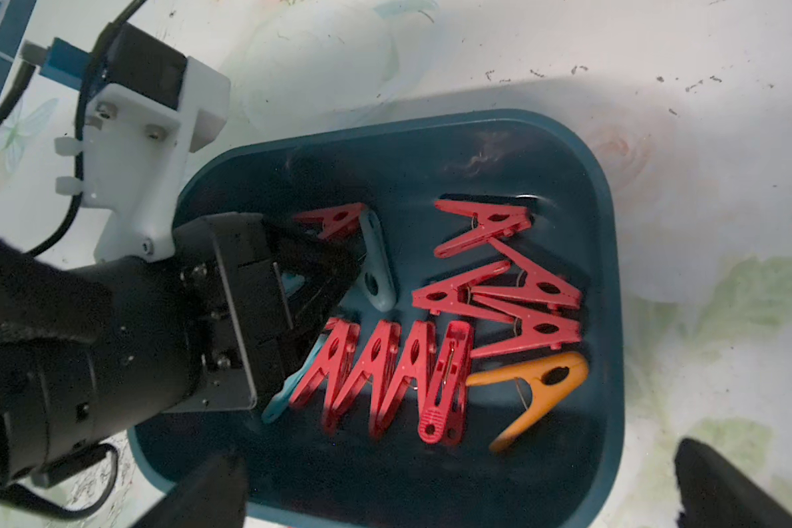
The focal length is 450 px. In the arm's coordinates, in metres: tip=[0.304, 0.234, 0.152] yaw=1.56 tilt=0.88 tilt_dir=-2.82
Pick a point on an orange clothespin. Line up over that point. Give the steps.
Orange clothespin: at (534, 384)
Going straight down, the gripper lands at: (556, 425)
Error right in the picture ≈ -0.007 m
Error up in the picture ≈ 0.017 m
Picture right, in the arm's axes = (cos(yaw), sin(yaw)) = (cos(1.56), sin(1.56)) = (0.011, 1.000)
Picture up, in the arm's axes = (-sin(yaw), cos(yaw)) = (-1.000, 0.011)
Move = error right · picture right + error up · picture up = -0.007 · (0.011, 1.000) + 0.017 · (-1.000, 0.011) = (-0.017, -0.007) m
Goal = tip + move = (0.304, 0.234) + (-0.017, -0.007) = (0.287, 0.227) m
Length of the move = √((-0.017)² + (-0.007)²) = 0.018 m
Lined up to begin with (within 0.02 m)? 0.018 < 0.02, so yes
